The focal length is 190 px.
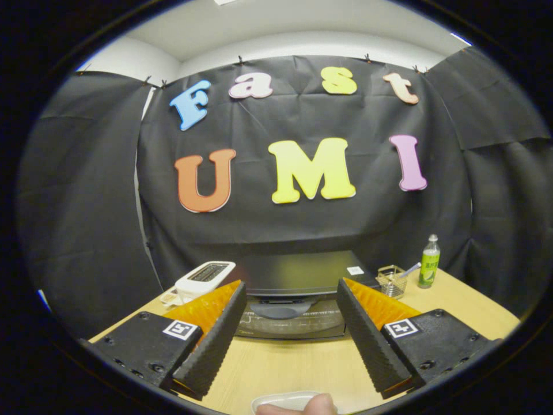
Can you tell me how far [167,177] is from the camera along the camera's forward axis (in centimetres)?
81.2

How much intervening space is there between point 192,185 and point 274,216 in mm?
420

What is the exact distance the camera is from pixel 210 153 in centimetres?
81.2

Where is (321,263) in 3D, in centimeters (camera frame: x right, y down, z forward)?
(10.8, 15.9, 42.7)

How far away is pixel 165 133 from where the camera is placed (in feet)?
2.695

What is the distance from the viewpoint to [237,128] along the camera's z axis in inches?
31.82

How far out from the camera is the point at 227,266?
20.77 inches

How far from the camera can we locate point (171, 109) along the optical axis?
0.828m

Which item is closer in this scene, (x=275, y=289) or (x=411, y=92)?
(x=275, y=289)

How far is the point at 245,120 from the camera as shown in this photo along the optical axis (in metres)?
0.810

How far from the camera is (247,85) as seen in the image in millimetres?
813

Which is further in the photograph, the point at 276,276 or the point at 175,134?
the point at 175,134

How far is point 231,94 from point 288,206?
0.778 meters

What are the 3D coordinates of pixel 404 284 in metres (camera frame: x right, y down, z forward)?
(0.388, 0.274, 0.419)

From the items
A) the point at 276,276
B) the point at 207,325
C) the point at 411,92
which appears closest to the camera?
the point at 207,325

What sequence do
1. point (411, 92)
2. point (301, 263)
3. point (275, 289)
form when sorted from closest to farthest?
1. point (275, 289)
2. point (301, 263)
3. point (411, 92)

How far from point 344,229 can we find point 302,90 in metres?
0.844

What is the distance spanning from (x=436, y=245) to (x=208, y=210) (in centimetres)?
90.3

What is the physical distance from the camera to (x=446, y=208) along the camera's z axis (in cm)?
65.9

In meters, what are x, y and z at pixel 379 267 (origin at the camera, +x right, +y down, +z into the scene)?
(0.465, 0.318, 0.712)

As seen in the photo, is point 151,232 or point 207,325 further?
point 151,232

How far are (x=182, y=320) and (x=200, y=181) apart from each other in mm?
818

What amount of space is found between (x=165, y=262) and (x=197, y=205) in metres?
0.418
